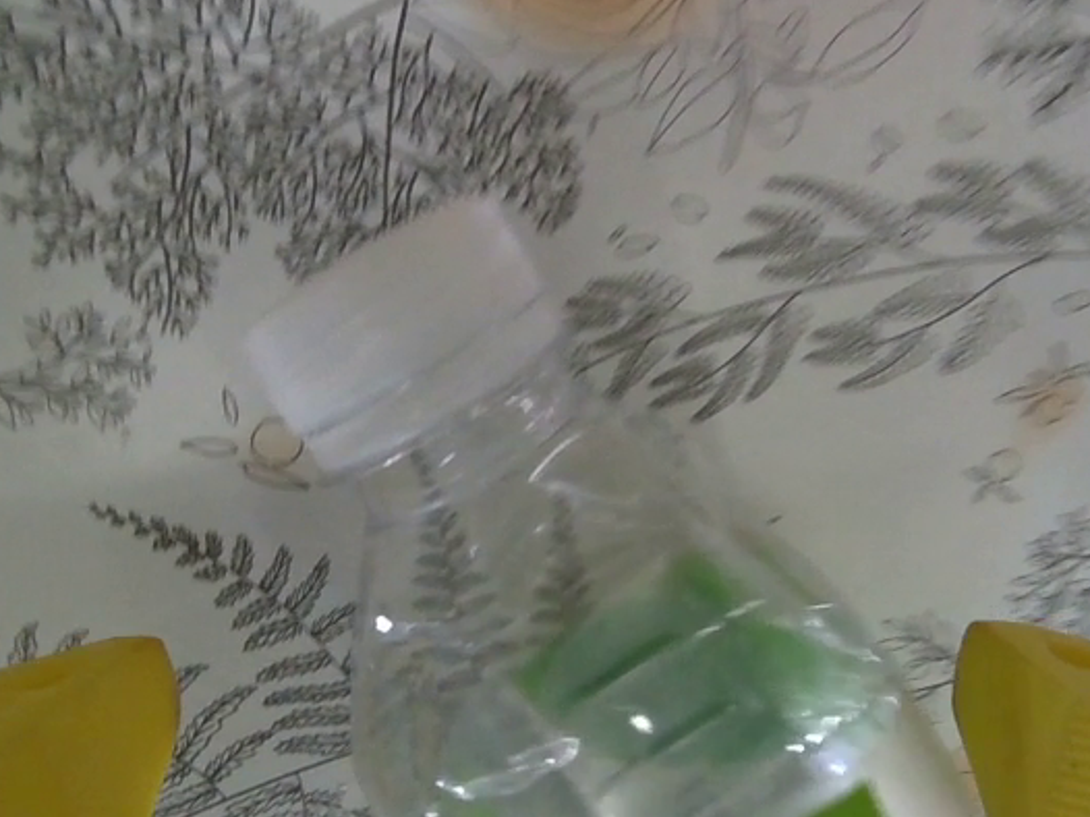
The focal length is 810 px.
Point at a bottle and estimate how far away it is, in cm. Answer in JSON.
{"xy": [502, 724], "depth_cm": 11.6}
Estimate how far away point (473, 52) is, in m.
0.12
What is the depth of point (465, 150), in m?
0.12
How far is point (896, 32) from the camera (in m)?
0.13
